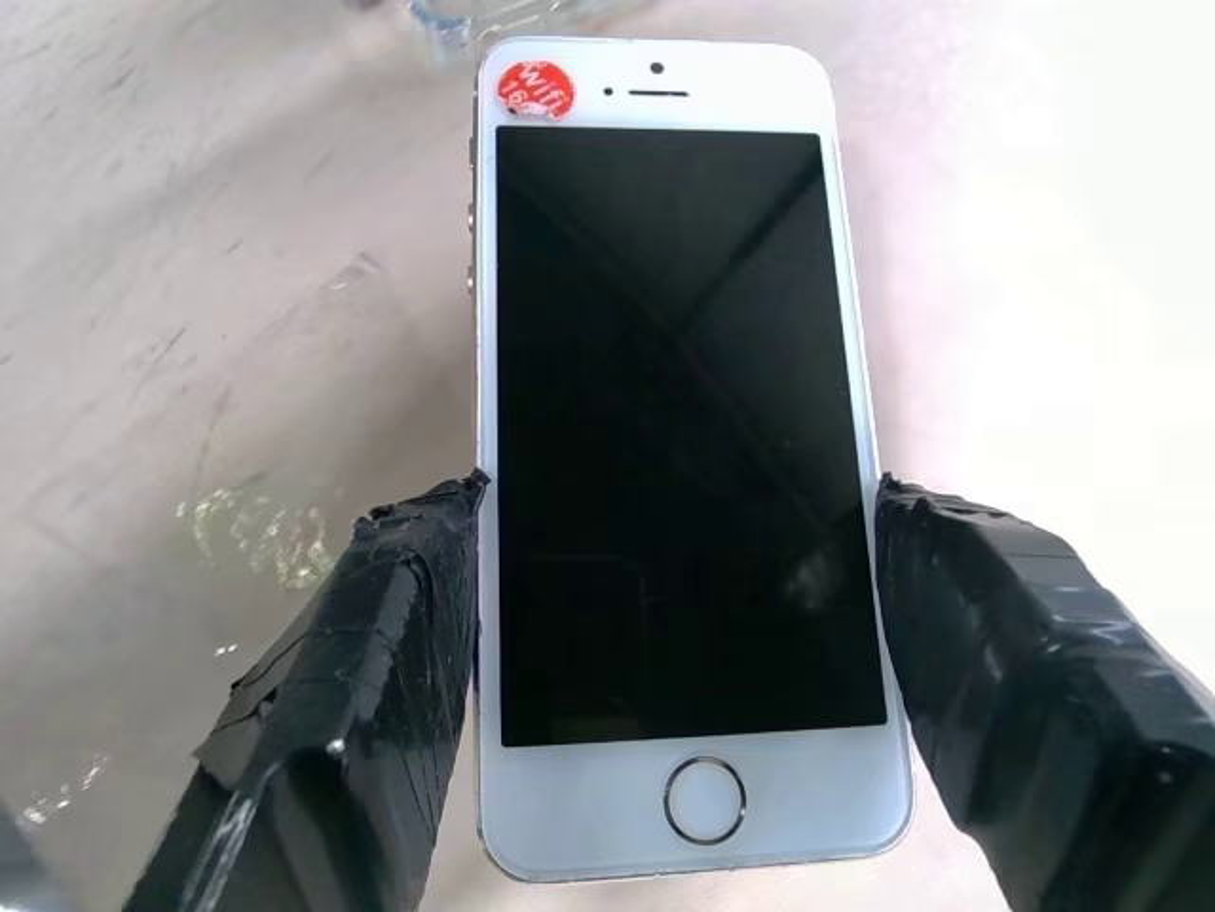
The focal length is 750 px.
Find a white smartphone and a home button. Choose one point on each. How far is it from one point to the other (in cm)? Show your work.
White smartphone: at (690, 703), depth ≈ 9.3 cm
Home button: at (707, 797), depth ≈ 9.1 cm
Offset in the image plane ≈ 1.1 cm
Depth offset = 9.3 - 9.1 = 0.2 cm
Straight-line distance = √(offset in the image plane² + depth offset²) = √(1.1² + 0.2²) = 1.1 cm
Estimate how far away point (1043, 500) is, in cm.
12.3
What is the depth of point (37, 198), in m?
0.143
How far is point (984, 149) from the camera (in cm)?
14.2
